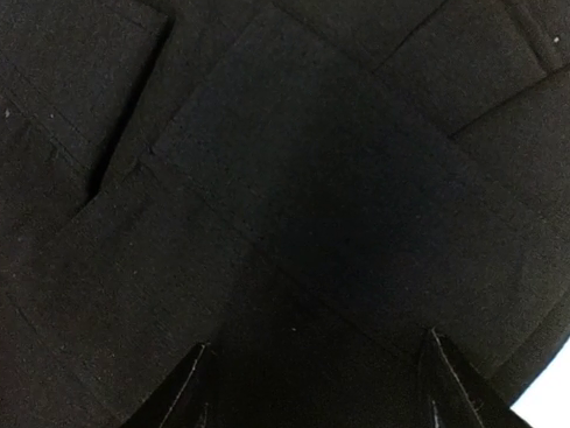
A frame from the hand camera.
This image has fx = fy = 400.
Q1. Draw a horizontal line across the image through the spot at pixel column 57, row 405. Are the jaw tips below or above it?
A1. Above

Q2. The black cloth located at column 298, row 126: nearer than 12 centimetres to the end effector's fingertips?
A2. Yes

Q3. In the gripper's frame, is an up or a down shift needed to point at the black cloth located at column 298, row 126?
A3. Up

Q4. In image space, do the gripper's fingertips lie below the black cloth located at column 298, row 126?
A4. Yes

